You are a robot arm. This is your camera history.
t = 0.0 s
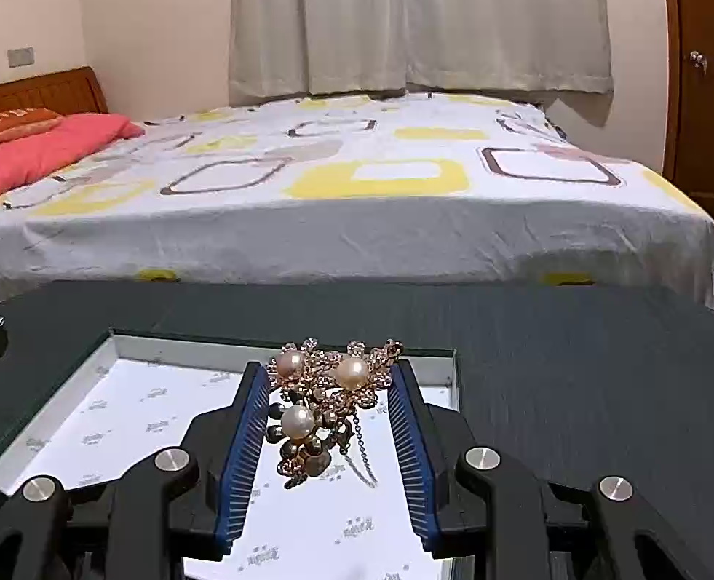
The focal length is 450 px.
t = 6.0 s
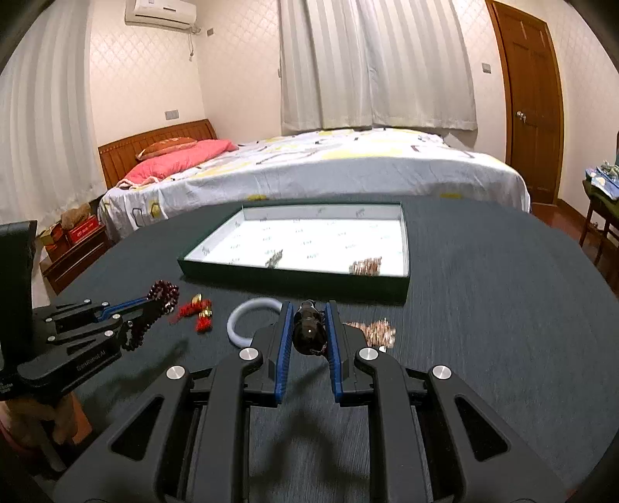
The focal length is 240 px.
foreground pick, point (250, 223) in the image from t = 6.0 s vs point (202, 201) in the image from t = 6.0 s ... point (250, 223) in the image from t = 6.0 s
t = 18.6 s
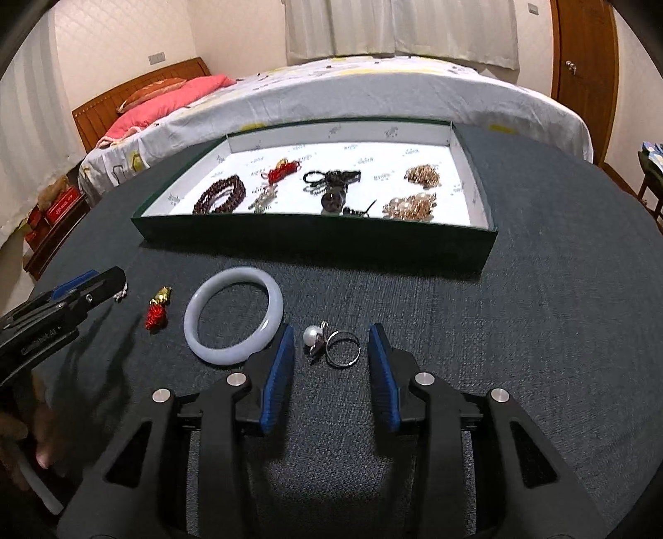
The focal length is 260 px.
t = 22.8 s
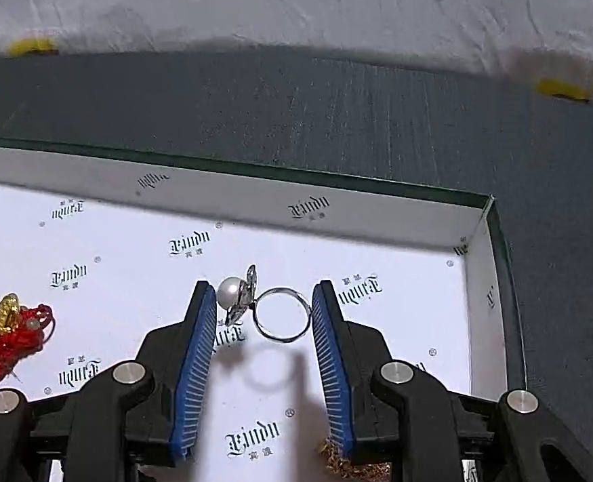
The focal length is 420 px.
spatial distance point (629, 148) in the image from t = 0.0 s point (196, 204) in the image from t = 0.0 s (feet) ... 6
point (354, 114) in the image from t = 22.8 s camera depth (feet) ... 1
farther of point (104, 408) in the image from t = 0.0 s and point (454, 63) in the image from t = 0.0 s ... point (454, 63) in the image from t = 0.0 s
